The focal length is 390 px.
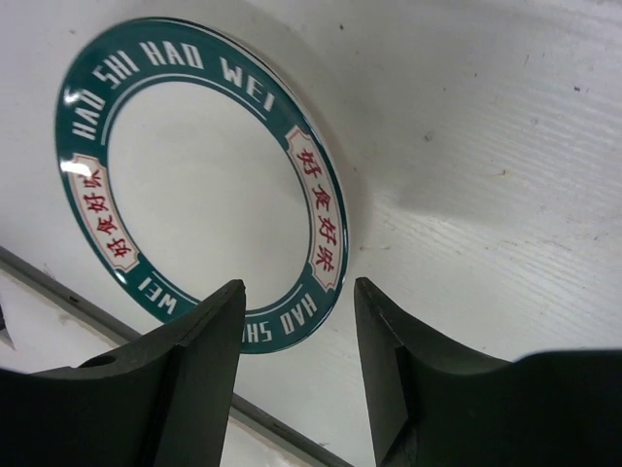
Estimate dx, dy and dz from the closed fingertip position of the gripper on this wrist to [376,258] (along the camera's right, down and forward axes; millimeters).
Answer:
(36, -8, 40)

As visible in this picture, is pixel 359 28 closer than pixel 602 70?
No

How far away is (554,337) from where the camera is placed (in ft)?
0.56

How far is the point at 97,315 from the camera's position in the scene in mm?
330

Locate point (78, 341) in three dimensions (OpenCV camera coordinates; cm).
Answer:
(-22.2, 10.0, 35.9)

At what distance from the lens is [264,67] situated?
0.14 metres

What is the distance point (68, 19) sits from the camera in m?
0.20

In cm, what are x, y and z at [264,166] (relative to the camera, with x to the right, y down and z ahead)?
(-2.2, -3.2, 17.7)

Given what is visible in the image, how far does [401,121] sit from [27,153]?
257 millimetres

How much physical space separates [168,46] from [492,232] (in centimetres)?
15.7

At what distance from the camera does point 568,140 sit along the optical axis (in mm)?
135

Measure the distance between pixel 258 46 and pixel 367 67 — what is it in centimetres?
5.0

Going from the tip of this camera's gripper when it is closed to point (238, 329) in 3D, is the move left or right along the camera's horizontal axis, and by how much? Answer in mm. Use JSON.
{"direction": "left", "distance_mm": 20}

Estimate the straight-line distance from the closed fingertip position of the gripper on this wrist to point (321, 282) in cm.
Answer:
3.5

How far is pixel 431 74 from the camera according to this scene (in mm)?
142

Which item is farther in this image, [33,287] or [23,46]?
[33,287]

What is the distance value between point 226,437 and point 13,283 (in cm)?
24.6

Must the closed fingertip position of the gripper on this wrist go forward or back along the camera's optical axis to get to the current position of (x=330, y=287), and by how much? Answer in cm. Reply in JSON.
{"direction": "forward", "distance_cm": 2.9}

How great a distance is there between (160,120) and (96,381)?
16.7 centimetres

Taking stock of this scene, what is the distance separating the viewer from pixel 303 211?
0.590 ft

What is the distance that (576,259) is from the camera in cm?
15.2

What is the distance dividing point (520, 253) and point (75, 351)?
0.40 metres

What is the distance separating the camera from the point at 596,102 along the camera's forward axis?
127mm

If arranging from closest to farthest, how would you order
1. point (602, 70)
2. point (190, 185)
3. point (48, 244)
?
point (602, 70) → point (190, 185) → point (48, 244)

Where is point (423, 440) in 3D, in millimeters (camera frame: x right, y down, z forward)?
(18, 33, 62)

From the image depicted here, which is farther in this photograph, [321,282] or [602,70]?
[321,282]

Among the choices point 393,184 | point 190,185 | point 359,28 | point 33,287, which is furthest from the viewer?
point 33,287
